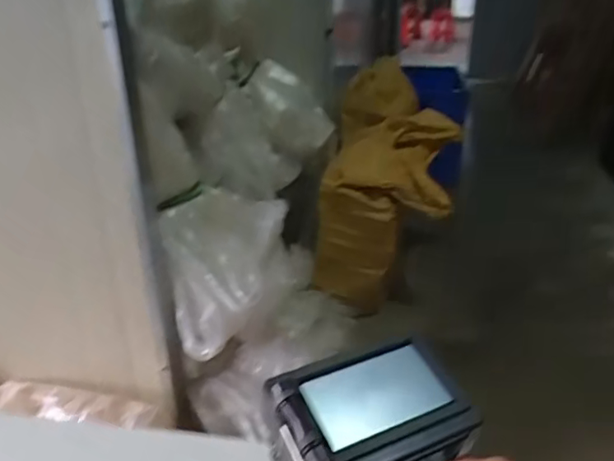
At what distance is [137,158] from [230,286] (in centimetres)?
30.7

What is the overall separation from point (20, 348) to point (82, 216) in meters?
0.434

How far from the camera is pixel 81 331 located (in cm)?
116.6

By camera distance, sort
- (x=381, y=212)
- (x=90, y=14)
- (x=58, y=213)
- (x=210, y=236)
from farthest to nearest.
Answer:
(x=381, y=212) → (x=210, y=236) → (x=58, y=213) → (x=90, y=14)

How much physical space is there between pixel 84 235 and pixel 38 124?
0.696ft

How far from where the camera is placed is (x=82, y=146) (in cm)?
96.5

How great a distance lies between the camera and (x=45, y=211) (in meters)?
1.044

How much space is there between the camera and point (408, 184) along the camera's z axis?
171.8 cm

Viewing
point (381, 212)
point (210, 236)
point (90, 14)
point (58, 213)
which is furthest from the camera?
point (381, 212)

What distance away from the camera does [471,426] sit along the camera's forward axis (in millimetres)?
383

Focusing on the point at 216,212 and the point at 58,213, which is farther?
the point at 216,212

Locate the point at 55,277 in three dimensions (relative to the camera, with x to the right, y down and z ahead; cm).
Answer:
(-49.6, 9.2, 110.7)

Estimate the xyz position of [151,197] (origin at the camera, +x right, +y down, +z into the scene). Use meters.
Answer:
(-0.293, -0.061, 1.060)

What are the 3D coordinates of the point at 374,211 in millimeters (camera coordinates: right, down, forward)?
(196, -54, 1636)

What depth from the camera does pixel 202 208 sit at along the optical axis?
1155mm

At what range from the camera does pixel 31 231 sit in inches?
42.00

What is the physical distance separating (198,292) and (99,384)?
0.363m

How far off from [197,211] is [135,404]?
0.431m

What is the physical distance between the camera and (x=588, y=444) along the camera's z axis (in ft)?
4.926

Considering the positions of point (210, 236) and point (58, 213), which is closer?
point (58, 213)

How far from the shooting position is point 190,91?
4.056 feet

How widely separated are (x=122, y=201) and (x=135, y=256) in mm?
113
